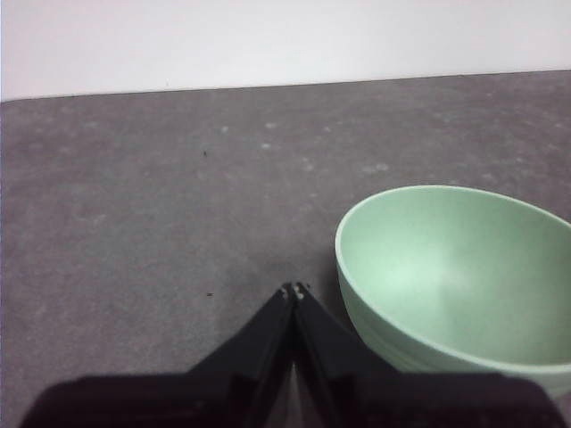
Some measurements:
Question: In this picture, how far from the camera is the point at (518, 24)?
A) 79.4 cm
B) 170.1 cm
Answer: A

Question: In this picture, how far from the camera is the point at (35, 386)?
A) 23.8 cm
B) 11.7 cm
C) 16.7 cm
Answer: A

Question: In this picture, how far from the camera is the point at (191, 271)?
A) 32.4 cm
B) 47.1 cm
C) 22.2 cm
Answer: A

